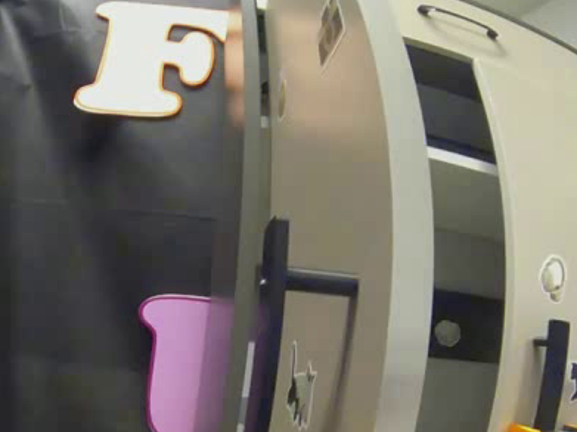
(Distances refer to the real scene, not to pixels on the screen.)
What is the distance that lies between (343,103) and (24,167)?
646 mm

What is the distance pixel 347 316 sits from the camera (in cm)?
18.0

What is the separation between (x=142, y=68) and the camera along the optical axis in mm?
775

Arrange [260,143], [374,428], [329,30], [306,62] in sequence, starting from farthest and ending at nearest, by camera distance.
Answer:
[260,143], [306,62], [329,30], [374,428]

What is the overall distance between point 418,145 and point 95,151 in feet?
2.195

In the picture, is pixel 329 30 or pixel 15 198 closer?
pixel 329 30

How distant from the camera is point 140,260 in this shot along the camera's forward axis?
27.46 inches

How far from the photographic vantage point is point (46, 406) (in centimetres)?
59.2

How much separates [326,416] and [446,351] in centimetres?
58.6

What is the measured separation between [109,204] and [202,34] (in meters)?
0.414

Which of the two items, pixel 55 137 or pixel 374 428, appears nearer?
pixel 374 428

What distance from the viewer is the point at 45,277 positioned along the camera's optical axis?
646 millimetres

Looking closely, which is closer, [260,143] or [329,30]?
[329,30]

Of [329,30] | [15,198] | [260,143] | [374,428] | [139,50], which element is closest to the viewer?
[374,428]

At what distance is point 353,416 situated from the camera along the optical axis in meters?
0.149

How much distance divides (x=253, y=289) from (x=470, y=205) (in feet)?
1.281

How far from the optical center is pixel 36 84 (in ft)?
2.402

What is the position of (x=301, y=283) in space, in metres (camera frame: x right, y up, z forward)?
(0.005, -0.026, 0.165)

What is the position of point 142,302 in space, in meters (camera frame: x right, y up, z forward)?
(-0.222, -0.149, 0.681)

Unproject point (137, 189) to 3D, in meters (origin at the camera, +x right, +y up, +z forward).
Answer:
(-0.233, 0.052, 0.726)

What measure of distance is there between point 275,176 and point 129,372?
0.457 meters

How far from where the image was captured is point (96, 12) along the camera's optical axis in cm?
79.5

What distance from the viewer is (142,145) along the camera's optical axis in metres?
0.749
